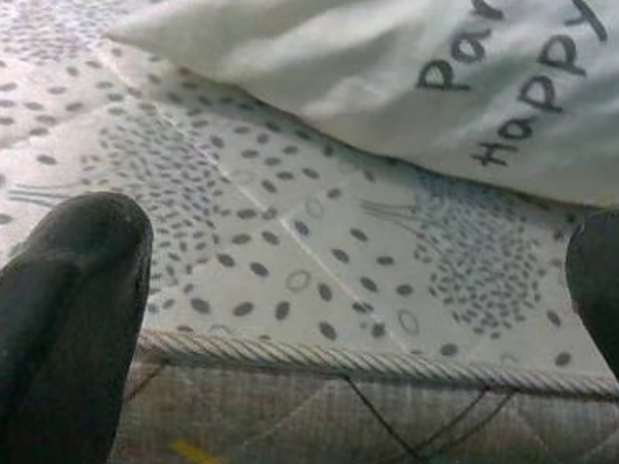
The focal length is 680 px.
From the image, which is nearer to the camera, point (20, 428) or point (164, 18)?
point (20, 428)

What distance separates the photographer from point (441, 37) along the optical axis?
11.05 inches

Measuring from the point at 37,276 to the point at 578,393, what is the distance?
0.271 meters

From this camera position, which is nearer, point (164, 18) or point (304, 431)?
point (304, 431)

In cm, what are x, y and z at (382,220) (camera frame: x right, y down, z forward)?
(3.6, -0.6, 32.4)

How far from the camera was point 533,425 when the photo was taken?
28.9cm

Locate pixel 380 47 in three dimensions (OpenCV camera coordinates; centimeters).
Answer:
(3.2, -8.1, 28.9)

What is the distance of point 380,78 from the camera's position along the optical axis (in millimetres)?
296

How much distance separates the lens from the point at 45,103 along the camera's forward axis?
1.075 feet

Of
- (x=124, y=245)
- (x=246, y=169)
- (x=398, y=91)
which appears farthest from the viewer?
(x=246, y=169)

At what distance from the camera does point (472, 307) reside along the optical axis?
0.304m

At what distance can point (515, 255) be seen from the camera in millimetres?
329

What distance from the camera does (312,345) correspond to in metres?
0.276

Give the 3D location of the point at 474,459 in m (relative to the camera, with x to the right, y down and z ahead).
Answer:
(0.072, 0.099, 0.293)

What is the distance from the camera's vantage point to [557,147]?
298 mm

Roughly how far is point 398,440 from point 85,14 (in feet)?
0.938

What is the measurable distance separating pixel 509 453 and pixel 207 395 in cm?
13.3

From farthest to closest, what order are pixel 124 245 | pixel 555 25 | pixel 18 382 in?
pixel 555 25 > pixel 124 245 > pixel 18 382

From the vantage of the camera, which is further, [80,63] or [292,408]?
[80,63]

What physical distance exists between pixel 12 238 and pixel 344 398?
15.1 cm

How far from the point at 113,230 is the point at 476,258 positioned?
258 millimetres

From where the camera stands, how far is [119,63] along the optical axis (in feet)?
1.165

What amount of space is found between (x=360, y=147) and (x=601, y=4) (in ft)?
0.421
